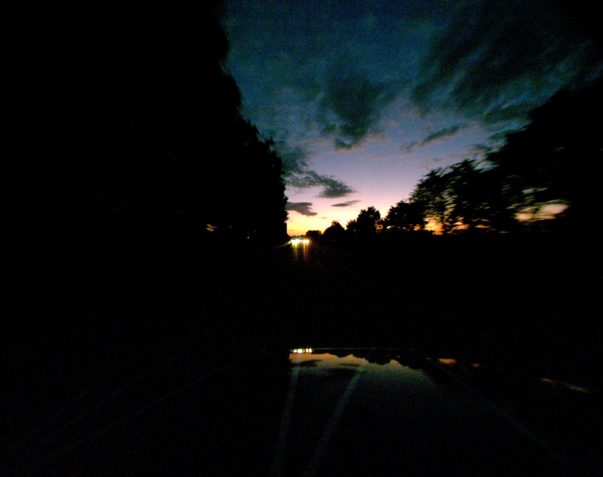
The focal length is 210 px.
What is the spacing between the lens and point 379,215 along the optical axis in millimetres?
62972

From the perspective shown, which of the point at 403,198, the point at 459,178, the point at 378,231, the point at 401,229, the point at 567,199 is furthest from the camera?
the point at 378,231

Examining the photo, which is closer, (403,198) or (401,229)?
(403,198)

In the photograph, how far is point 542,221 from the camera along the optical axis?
65.6 feet

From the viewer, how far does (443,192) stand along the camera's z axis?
30.9 metres

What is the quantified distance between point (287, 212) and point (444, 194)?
77.0 ft

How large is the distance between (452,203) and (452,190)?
2.12 meters

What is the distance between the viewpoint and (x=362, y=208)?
65523 mm

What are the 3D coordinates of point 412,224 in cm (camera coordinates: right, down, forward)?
(2047, -295, 3944)

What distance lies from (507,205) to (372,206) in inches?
1678

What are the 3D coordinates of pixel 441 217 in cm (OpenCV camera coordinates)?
(1816, -304, 2766)

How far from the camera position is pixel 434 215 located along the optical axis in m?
32.7

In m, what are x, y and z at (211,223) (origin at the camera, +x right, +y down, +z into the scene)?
(-6.44, -1.20, 14.90)

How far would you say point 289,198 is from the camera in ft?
127

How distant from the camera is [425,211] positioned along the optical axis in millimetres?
32313

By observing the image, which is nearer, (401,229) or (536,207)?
(536,207)

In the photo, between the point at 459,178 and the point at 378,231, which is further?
the point at 378,231

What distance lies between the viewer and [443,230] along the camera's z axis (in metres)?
31.3

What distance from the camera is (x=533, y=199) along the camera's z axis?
782 inches

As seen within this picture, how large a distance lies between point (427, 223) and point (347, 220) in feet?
132

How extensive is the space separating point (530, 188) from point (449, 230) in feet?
46.2

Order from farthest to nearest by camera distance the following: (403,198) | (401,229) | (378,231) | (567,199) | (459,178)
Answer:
(378,231), (401,229), (403,198), (459,178), (567,199)

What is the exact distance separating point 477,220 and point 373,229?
3308cm
